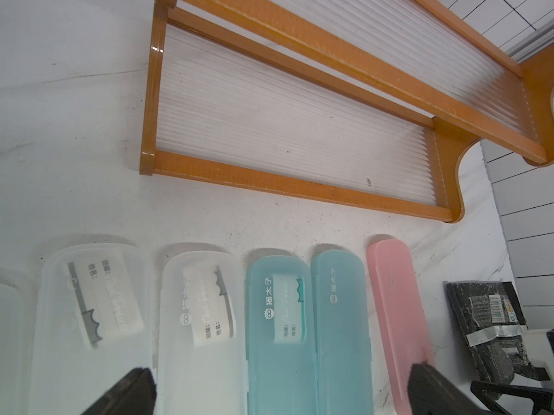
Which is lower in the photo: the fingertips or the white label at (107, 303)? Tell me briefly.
In the photo, the fingertips appear lower than the white label at (107, 303).
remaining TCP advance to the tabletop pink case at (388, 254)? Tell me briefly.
That'd be 26.8 centimetres.
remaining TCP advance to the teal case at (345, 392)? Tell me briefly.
That'd be 12.6 centimetres.
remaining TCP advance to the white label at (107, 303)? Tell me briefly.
That'd be 11.0 centimetres.
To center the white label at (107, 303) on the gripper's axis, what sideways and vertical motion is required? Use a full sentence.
Move the gripper 13.4 centimetres to the left and 6.9 centimetres down.
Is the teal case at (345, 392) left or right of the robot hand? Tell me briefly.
Going by the photo, right.
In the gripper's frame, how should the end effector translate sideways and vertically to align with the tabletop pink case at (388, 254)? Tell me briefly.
Go 17.0 centimetres to the right and 12.8 centimetres down.
